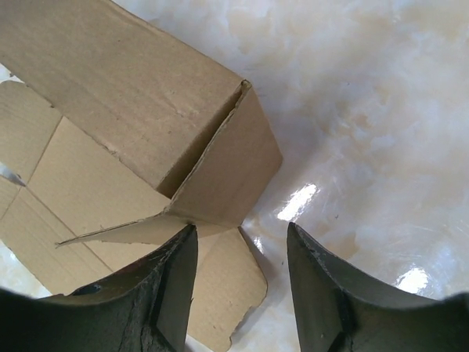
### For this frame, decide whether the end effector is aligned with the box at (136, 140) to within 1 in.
No

